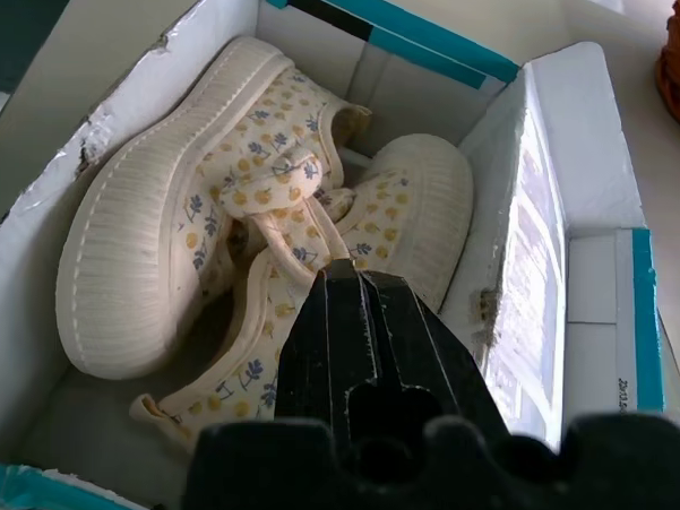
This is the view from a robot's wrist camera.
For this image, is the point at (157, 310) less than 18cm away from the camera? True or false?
True

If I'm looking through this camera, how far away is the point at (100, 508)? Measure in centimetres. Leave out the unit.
8.4

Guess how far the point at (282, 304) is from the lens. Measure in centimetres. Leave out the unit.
14.2

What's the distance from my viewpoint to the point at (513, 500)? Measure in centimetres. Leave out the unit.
4.9

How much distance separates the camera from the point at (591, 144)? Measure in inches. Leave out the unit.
9.1

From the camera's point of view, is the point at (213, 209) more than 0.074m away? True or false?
True

